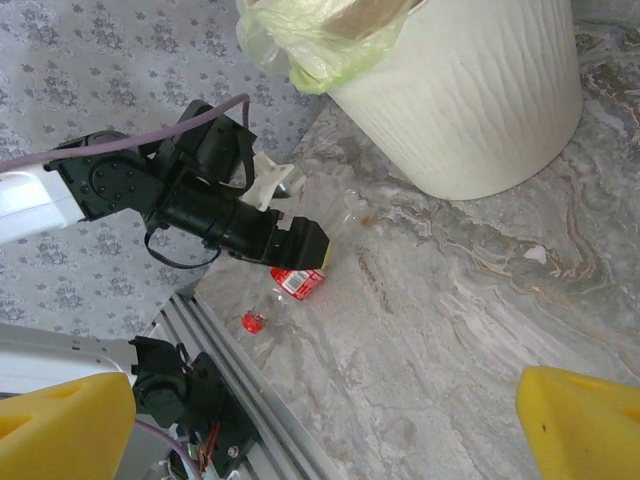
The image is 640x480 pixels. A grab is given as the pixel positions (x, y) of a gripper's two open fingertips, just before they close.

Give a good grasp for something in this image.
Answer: [[252, 336], [272, 319]]

